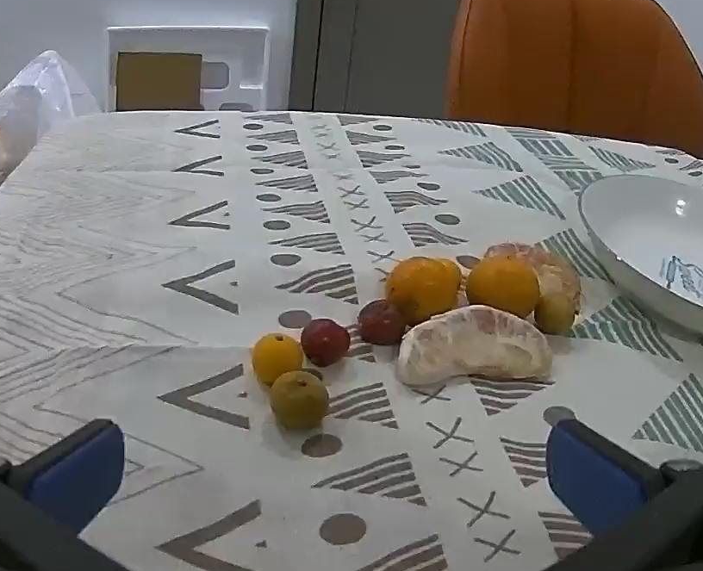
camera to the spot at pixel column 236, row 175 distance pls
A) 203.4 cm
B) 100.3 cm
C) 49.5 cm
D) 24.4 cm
C)
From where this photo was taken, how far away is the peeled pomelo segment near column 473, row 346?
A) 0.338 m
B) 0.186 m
A)
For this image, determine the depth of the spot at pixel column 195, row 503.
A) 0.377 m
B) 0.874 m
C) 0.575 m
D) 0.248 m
D)
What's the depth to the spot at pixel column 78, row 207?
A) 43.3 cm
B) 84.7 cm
A)
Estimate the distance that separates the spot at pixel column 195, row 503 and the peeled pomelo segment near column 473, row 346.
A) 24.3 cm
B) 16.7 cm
B)
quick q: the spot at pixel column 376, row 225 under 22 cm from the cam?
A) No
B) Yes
A)
